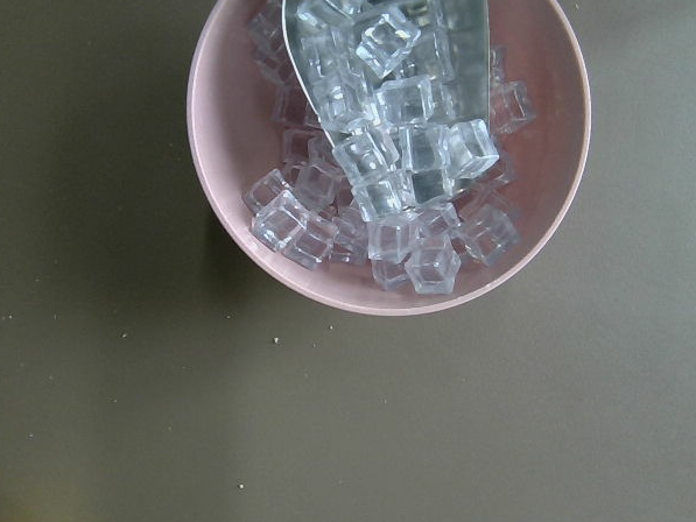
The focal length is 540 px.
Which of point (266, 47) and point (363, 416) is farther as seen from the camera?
point (363, 416)

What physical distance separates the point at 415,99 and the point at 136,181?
7.70 inches

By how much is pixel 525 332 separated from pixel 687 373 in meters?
0.12

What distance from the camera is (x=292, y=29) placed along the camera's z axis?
0.27 meters

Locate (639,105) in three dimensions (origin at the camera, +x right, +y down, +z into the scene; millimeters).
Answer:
(204, -109, 378)

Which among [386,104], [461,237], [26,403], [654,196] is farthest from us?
[654,196]

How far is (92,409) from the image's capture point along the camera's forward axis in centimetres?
35.3

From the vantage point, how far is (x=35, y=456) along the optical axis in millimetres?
350

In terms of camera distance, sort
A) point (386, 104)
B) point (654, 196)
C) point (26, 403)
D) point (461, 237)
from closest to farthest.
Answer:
point (386, 104), point (461, 237), point (26, 403), point (654, 196)

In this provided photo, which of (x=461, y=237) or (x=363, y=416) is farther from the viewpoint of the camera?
(x=363, y=416)

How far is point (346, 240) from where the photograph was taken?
31.3cm

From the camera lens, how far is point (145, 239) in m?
0.35

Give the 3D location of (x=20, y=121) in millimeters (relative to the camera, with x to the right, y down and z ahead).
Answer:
(-213, -91, 348)

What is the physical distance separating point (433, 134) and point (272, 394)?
201 mm

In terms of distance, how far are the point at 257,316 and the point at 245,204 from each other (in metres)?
0.09

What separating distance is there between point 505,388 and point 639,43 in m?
0.26

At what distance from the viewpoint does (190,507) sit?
35.8cm

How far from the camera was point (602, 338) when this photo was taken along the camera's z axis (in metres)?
0.38

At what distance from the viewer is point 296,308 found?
1.190ft

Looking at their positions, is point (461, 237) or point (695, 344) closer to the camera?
point (461, 237)

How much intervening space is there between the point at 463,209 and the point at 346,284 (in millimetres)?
79

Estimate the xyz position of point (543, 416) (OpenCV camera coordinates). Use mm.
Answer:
(136, 108, 375)

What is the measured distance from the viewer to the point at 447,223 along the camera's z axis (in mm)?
295
